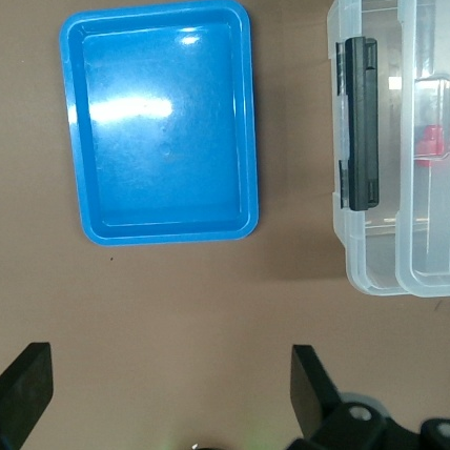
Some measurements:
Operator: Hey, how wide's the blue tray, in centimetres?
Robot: 26.4 centimetres.
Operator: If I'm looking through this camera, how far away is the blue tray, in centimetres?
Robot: 58.9 centimetres.
